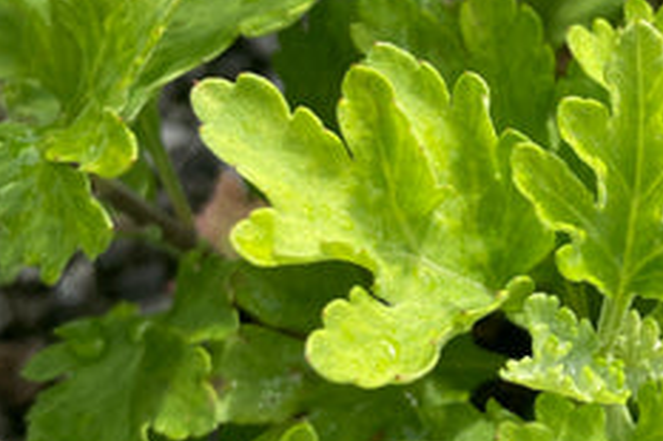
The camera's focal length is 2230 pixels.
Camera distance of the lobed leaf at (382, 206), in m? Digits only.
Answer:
0.237
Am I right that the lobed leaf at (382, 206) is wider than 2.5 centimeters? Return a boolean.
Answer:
True
